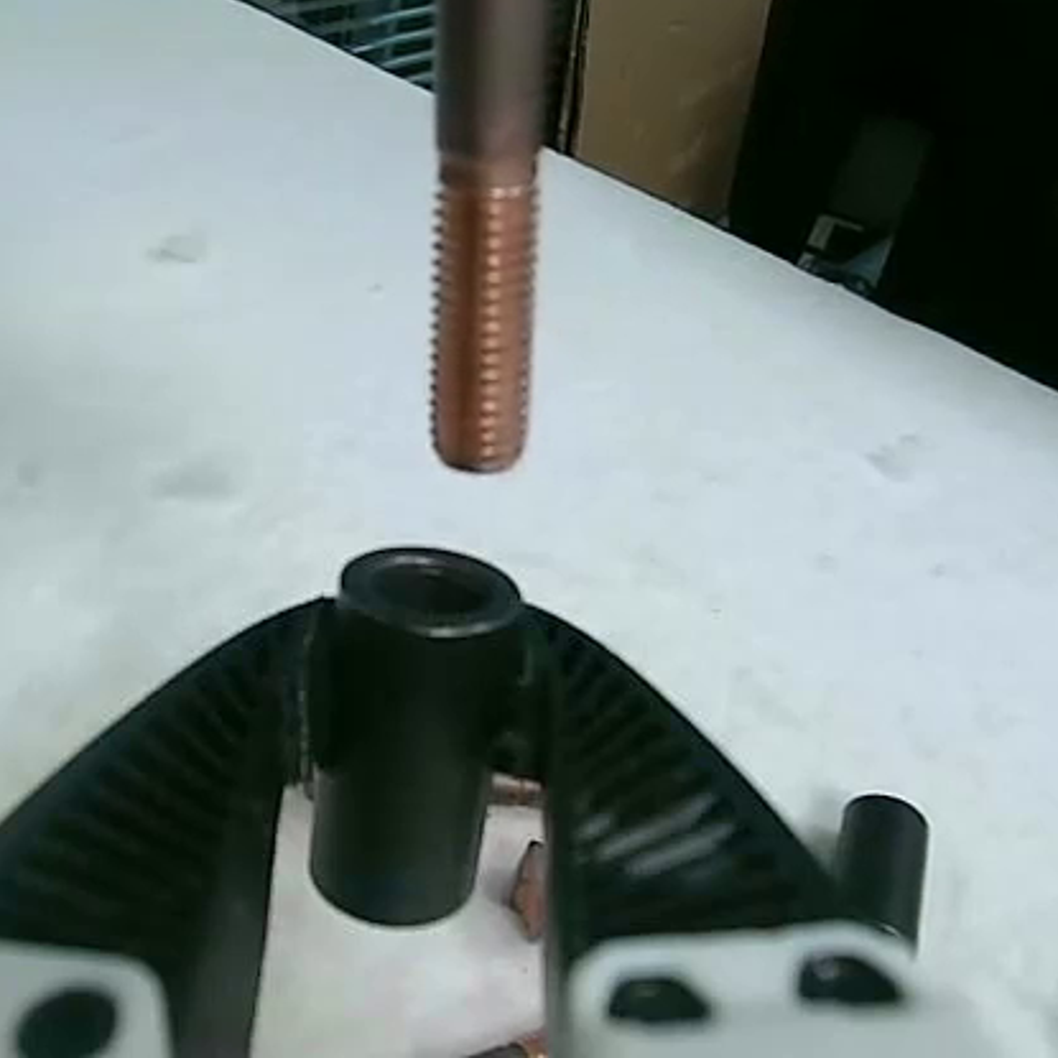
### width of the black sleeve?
2.0 centimeters.

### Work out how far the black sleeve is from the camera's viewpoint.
12.2 centimeters.

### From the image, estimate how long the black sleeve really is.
4.3 centimeters.

